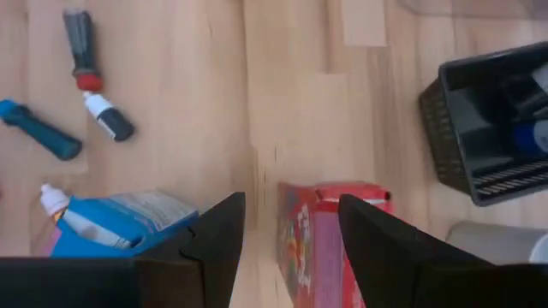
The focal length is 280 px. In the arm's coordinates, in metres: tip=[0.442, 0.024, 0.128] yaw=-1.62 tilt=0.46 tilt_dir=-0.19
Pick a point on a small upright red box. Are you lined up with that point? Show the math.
Small upright red box: at (330, 235)
Going straight down, the gripper lands at: (272, 191)
Gap right in the picture ≈ 0.016 m
Gap up in the picture ≈ -0.015 m
Picture right, in the arm's axes = (cos(yaw), sin(yaw)) = (cos(-1.62), sin(-1.62)) = (-0.049, -0.999)
Picture up, in the arm's axes = (-sin(yaw), cos(yaw)) = (0.999, -0.049)
Move = gap right · picture right + gap up · picture up = 0.016 · (-0.049, -0.999) + (-0.015) · (0.999, -0.049) = (-0.016, -0.015) m
Target = tip + move = (0.442, 0.024) + (-0.016, -0.015) = (0.426, 0.009) m
Distance to move = √((-0.016)² + (-0.015)²) = 0.022 m
Lined up (within 0.02 m)? 0.022 ≥ 0.02, so no
